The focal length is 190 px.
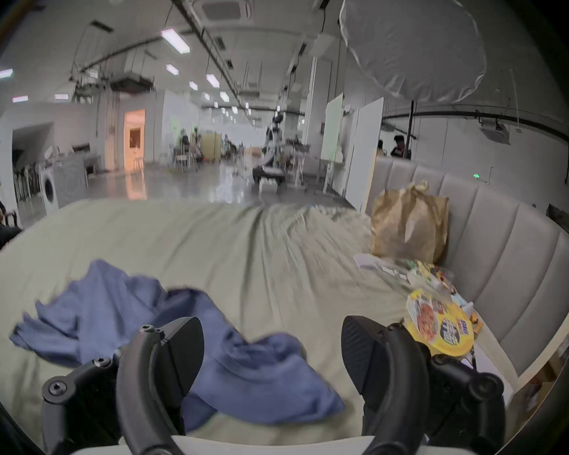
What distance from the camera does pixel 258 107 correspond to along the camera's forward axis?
6170 millimetres

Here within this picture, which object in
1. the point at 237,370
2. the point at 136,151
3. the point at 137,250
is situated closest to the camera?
the point at 237,370

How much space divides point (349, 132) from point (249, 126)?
4.29m

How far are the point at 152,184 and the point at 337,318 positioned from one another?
4.54m

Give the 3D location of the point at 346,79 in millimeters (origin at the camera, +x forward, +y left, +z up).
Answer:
(4965, -2224, 5166)

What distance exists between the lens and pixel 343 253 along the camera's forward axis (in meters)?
0.57

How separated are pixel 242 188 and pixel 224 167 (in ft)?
8.60

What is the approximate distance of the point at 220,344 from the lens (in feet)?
0.81

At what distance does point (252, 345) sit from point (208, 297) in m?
0.13

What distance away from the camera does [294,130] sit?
6304mm

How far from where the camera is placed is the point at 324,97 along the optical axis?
15.836 feet

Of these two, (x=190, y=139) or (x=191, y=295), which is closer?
(x=191, y=295)

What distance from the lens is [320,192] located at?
389.4cm

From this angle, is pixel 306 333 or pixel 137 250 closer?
pixel 306 333

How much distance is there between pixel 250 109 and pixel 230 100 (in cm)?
87.9

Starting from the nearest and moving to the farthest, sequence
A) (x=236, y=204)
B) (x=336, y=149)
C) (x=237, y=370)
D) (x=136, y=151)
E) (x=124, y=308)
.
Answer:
(x=237, y=370) → (x=124, y=308) → (x=236, y=204) → (x=336, y=149) → (x=136, y=151)

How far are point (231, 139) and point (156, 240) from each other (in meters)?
6.78

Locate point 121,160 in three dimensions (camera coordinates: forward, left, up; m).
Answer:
(4.890, 6.006, 2.632)

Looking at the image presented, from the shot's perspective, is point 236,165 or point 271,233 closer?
point 271,233

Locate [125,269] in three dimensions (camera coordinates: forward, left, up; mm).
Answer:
(345, 395, -100)

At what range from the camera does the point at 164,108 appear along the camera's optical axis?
4.79 meters

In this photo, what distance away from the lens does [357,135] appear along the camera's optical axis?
2.89 m

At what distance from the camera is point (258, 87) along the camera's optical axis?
19.346 ft
